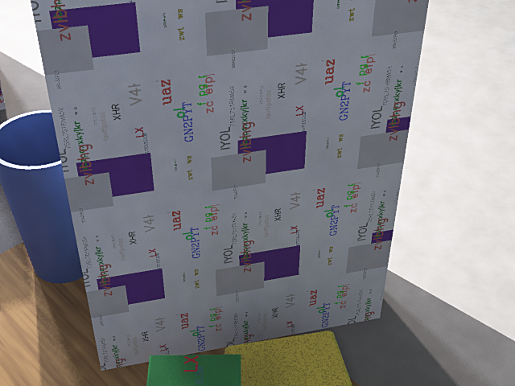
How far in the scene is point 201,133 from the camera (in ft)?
1.365

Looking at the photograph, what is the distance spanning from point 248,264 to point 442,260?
1217 millimetres

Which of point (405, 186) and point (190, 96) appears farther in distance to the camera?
point (405, 186)

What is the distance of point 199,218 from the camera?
1.485 ft

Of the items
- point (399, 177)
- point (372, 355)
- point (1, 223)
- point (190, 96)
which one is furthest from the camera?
point (1, 223)

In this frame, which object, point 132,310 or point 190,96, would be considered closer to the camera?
point 190,96

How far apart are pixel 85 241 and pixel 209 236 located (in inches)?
2.81

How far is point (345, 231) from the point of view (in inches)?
19.22

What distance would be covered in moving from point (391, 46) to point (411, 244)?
1.301 metres

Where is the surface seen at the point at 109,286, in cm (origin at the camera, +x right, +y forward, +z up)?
(-8.8, 46.9, -5.6)

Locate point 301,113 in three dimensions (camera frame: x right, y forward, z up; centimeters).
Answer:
(2.4, 42.4, 4.2)

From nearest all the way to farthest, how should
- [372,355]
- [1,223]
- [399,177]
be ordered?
[399,177] → [372,355] → [1,223]

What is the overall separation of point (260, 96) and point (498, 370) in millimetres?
253

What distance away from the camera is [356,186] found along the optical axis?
0.467 metres

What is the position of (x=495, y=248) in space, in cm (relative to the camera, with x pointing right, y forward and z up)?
(50.1, 166.6, -11.6)

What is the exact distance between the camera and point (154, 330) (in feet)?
1.648

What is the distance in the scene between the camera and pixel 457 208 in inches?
69.46

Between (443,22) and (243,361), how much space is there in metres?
2.154

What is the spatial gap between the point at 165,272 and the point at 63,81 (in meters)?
0.143

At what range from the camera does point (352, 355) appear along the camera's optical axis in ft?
1.727

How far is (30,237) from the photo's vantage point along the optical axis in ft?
1.788

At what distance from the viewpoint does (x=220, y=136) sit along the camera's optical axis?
42.0 centimetres
